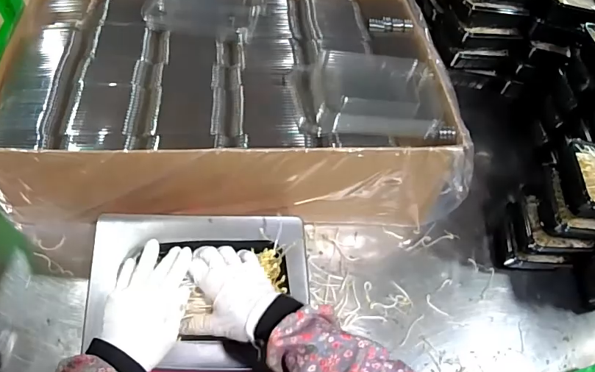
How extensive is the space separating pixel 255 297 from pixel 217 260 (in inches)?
3.20

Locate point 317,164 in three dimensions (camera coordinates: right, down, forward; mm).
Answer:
(28, -29, 629)

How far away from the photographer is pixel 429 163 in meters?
0.661

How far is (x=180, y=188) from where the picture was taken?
61.5 centimetres

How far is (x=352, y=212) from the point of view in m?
0.740

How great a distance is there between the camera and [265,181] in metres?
0.642

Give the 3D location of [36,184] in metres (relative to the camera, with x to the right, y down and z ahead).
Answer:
(-0.372, 0.003, 0.573)

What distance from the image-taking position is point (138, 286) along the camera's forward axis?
477 mm

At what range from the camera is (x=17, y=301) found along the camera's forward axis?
1.987 feet

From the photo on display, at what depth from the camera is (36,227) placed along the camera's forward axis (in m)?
0.673

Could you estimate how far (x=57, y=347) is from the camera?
58.6cm

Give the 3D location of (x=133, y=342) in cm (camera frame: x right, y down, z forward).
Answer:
(-16.4, 16.7, 43.3)

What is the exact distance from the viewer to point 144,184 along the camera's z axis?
0.599 metres
